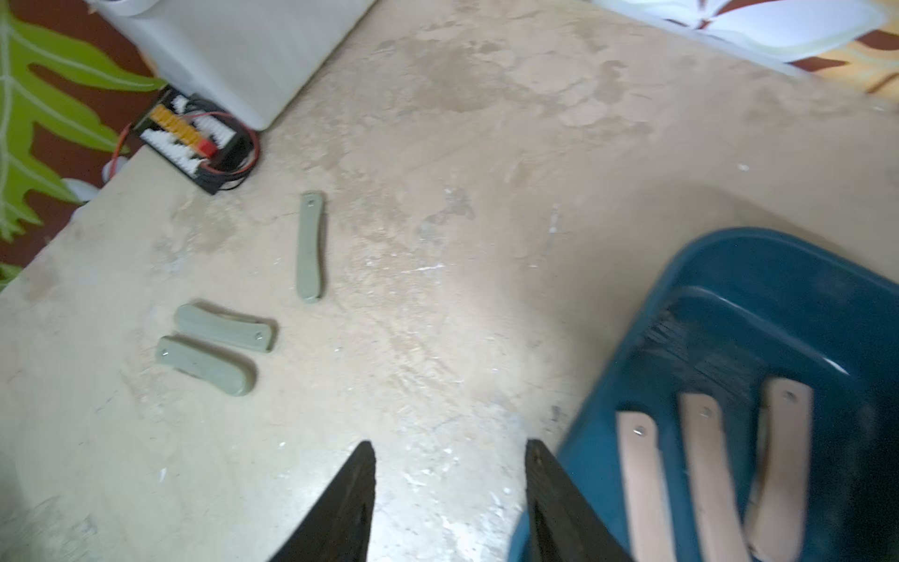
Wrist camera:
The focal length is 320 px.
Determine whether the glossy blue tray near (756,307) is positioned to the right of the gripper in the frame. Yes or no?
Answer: yes
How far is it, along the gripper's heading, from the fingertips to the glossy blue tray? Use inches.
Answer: 4.7
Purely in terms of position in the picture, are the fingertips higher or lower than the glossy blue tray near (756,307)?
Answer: lower
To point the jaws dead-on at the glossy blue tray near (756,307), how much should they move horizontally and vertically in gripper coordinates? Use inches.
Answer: right by 8.0 / down by 0.8
